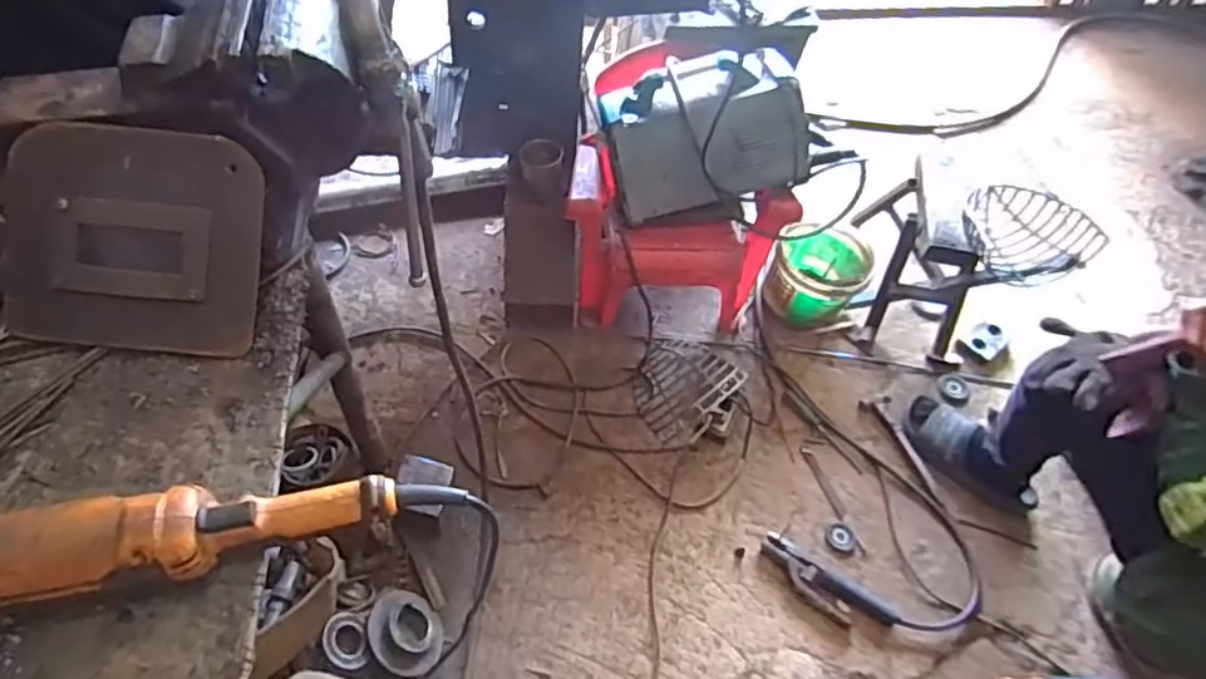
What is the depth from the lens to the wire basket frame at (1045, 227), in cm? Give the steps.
Edges: (968, 233), (1105, 233)
Actual size parallel to the image plane ≈ 26.2 cm
Size in the image = 1105 - 968 = 137 px
Focal length ≈ 740 px
Depth = focal length * actual size / size in the image = 740 * 26.2 / 137 = 141.5 cm
